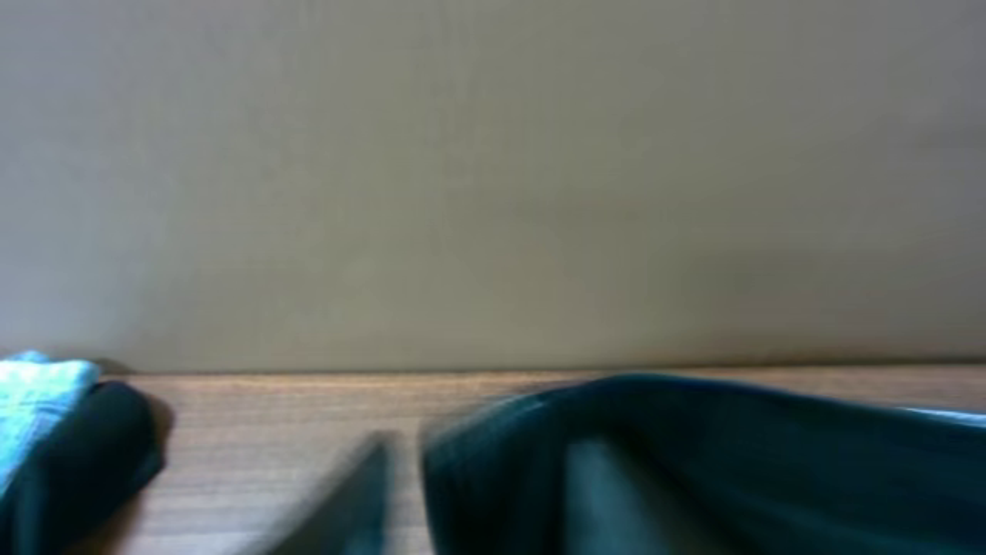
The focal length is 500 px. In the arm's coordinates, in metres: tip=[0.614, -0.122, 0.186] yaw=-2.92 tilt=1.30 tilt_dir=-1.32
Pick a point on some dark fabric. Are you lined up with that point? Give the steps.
Dark fabric: pixel (90, 464)
Spot straight below the gripper: below the image
Offset right in the image ≈ -0.247 m
Offset up in the image ≈ 0.090 m
Image right, in the arm's axes = (cos(yaw), sin(yaw)) = (cos(-2.92), sin(-2.92)) = (-0.976, -0.220)
Image up, in the arm's axes = (-sin(yaw), cos(yaw)) = (0.220, -0.976)
Move = offset right × image right + offset up × image up = -0.247 × (-0.976, -0.220) + 0.090 × (0.220, -0.976) = (0.261, -0.034) m
Goal = tip + move = (0.614, -0.122) + (0.261, -0.034) = (0.875, -0.156) m
Distance to move = √(0.261² + (-0.034)²) = 0.263 m
Lined up (within 0.02 m)? 0.263 ≥ 0.02, so no
